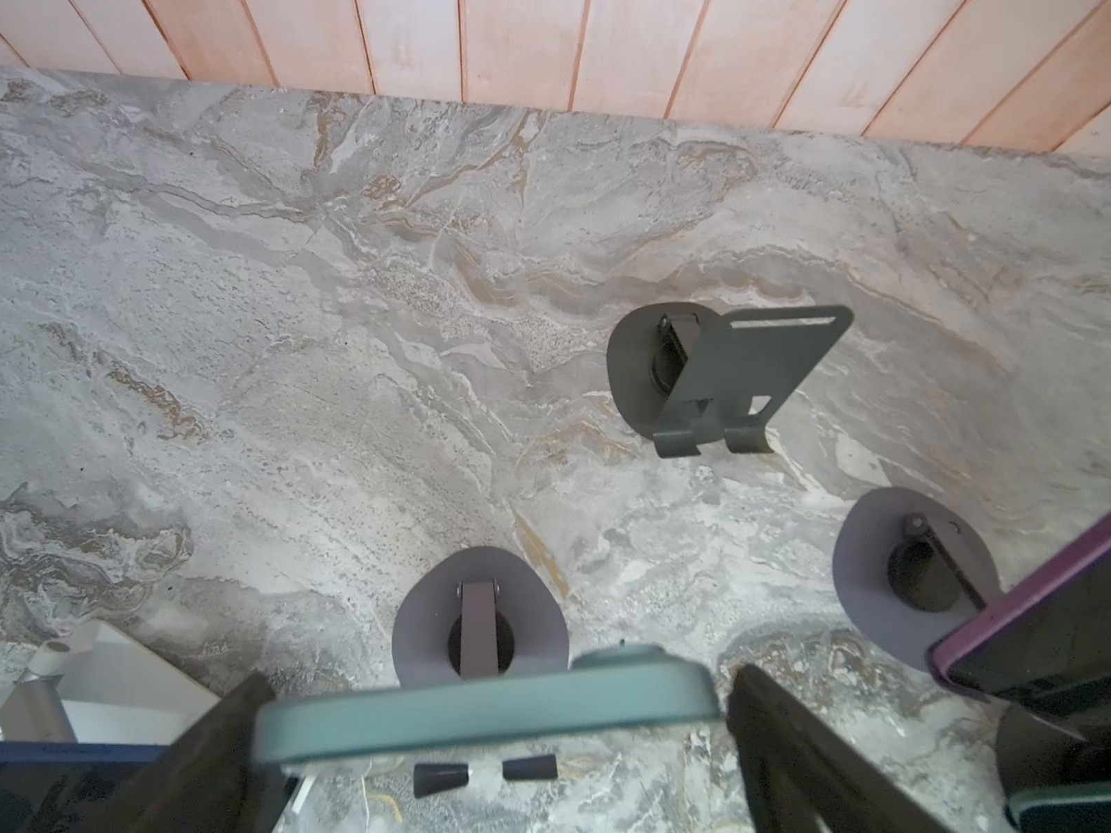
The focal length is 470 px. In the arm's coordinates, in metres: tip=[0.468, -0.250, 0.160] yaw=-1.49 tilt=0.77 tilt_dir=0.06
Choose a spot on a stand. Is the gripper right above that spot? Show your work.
Stand: at (478, 627)
Going straight down, the gripper lands at: (496, 701)
Offset right in the image ≈ -0.006 m
Offset up in the image ≈ 0.004 m
Image right, in the arm's axes = (cos(yaw), sin(yaw)) = (cos(-1.49), sin(-1.49)) = (0.081, -0.997)
Image up, in the arm's axes = (-sin(yaw), cos(yaw)) = (0.997, 0.081)
Move = offset right × image right + offset up × image up = -0.006 × (0.081, -0.997) + 0.004 × (0.997, 0.081) = (0.004, 0.006) m
Goal = tip + move = (0.468, -0.250) + (0.004, 0.006) = (0.472, -0.244) m
Length of the move = √(0.004² + 0.006²) = 0.007 m
Lined up (within 0.02 m)? 0.007 < 0.02, so yes
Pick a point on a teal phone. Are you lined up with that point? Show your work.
Teal phone: at (482, 710)
Going straight down, the gripper lands at: (496, 701)
Offset right in the image ≈ -0.003 m
Offset up in the image ≈ 0.005 m
Image right, in the arm's axes = (cos(yaw), sin(yaw)) = (cos(-1.49), sin(-1.49)) = (0.081, -0.997)
Image up, in the arm's axes = (-sin(yaw), cos(yaw)) = (0.997, 0.081)
Move = offset right × image right + offset up × image up = -0.003 × (0.081, -0.997) + 0.005 × (0.997, 0.081) = (0.005, 0.003) m
Goal = tip + move = (0.468, -0.250) + (0.005, 0.003) = (0.473, -0.247) m
Length of the move = √(0.005² + 0.003²) = 0.006 m
Lined up (within 0.02 m)? 0.006 < 0.02, so yes
